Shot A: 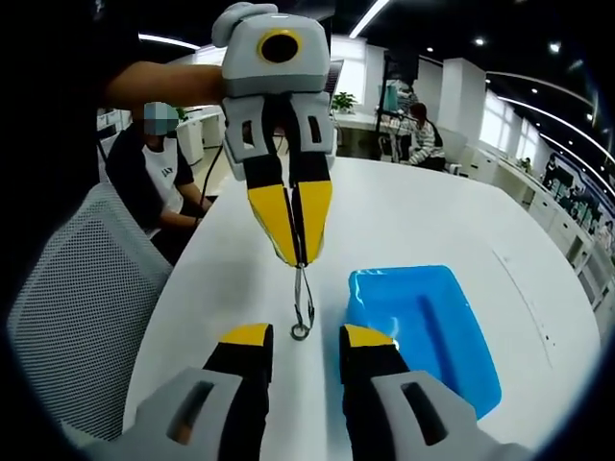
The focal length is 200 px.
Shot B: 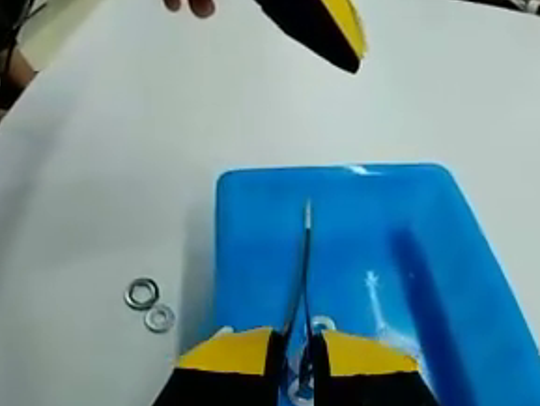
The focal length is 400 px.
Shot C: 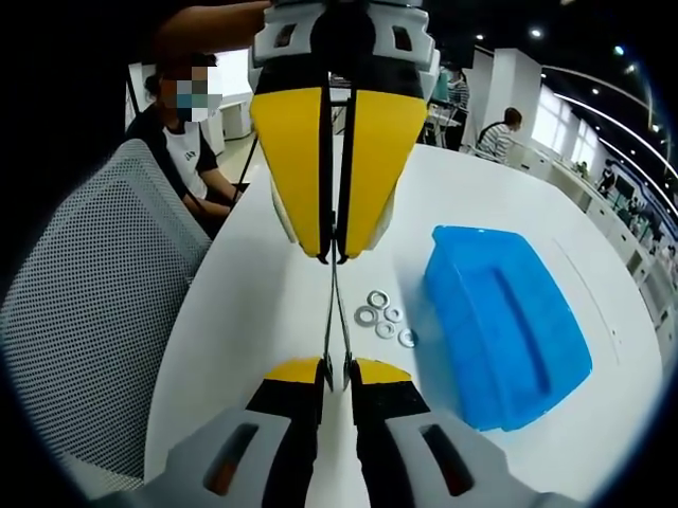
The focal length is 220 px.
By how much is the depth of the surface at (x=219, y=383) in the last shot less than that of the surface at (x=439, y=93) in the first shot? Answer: 107.0 inches
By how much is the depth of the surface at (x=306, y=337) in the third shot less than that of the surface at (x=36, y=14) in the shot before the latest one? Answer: 98.6 inches
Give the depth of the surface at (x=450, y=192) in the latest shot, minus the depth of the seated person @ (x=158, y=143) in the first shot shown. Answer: -5.6 inches
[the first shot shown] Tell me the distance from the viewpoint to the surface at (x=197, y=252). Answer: Approximately 10.4 inches
